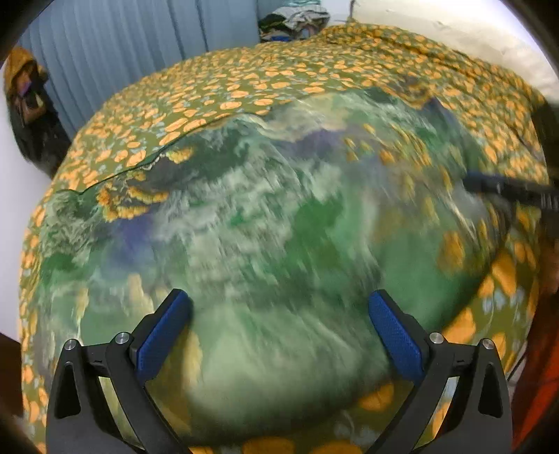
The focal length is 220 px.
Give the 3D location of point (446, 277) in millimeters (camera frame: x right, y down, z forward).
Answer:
(108, 29, 105)

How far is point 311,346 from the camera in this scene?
9.0 cm

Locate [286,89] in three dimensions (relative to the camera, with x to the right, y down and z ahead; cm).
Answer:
(2.0, -32.6, 41.7)

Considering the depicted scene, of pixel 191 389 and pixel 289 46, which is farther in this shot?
pixel 289 46

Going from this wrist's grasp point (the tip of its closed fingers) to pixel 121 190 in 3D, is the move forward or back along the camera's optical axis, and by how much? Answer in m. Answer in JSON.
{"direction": "forward", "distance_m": 0.030}

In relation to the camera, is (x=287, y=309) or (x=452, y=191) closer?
(x=287, y=309)

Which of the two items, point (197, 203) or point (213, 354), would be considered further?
point (197, 203)

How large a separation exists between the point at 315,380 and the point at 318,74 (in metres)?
0.69

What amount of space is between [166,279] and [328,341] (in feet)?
0.31

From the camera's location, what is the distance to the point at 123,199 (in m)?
0.15

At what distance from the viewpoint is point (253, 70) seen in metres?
0.57

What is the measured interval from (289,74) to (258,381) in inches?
26.93

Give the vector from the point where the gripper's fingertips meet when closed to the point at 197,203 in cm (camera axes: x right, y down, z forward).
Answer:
(-5.7, -5.5, 1.4)

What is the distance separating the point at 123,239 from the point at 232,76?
65.6cm

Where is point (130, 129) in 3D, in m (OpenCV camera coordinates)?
(-0.379, -0.264, 0.411)

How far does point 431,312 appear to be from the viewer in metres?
0.10

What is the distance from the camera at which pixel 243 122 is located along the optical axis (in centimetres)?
18.5

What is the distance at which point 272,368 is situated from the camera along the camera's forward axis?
8.3cm

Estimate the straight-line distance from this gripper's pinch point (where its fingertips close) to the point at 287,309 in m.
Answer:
0.03

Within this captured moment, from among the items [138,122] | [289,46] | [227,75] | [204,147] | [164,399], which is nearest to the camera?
[164,399]

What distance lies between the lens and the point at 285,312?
0.10 meters

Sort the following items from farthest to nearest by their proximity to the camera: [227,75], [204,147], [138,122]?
1. [227,75]
2. [138,122]
3. [204,147]

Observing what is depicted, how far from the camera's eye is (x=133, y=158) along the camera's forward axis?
0.31 m

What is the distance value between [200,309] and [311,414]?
0.246ft

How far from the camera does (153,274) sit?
11.3cm

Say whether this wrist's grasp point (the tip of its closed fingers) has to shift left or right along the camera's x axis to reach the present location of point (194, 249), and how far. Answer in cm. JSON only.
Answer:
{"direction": "left", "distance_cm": 5.1}

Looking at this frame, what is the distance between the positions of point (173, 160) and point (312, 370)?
0.19 m
